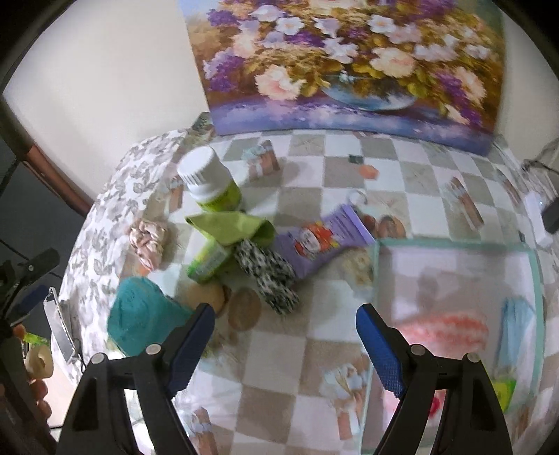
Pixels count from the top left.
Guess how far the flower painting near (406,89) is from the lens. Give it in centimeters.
~25 cm
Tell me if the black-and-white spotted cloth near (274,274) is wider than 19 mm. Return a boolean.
true
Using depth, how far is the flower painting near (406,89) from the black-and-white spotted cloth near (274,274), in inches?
~14 in
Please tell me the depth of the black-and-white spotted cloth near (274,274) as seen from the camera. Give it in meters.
~0.20 m
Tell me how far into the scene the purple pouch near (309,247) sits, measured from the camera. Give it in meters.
~0.23 m
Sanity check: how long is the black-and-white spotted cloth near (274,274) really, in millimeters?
~86 mm
